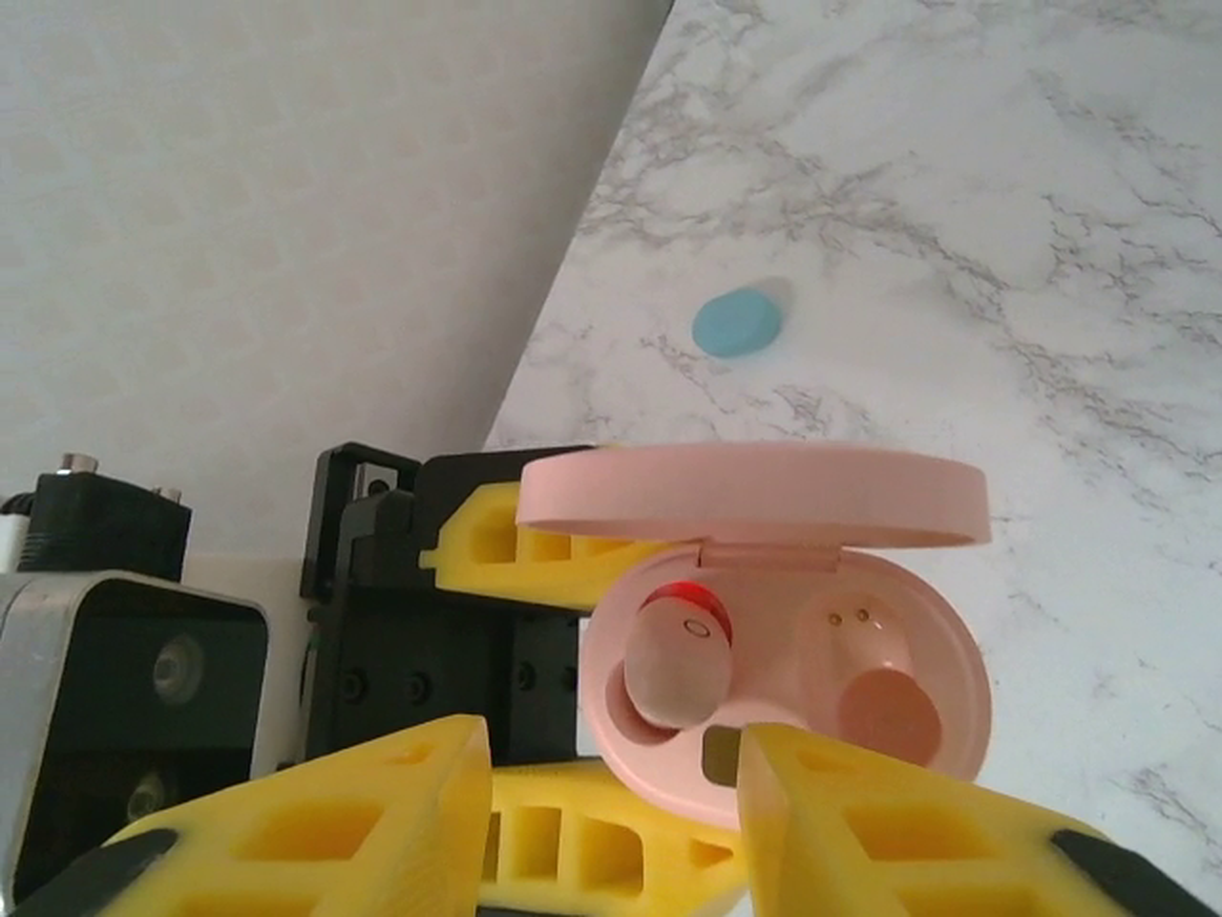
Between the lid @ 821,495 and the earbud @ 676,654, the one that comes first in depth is the lid.
